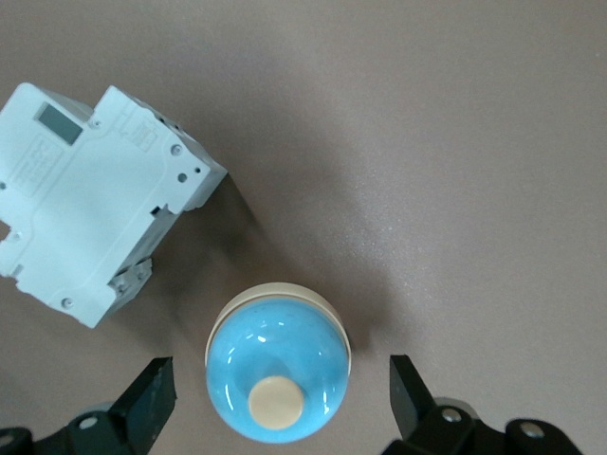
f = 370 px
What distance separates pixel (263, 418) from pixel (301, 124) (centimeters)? Approximately 11.6 cm
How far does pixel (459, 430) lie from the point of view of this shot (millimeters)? Approximately 97 mm
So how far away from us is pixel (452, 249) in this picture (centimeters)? Approximately 16.7 cm
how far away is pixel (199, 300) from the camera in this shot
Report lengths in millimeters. Approximately 166 mm
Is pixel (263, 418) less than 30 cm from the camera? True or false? True
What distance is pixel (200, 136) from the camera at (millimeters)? Approximately 156 mm
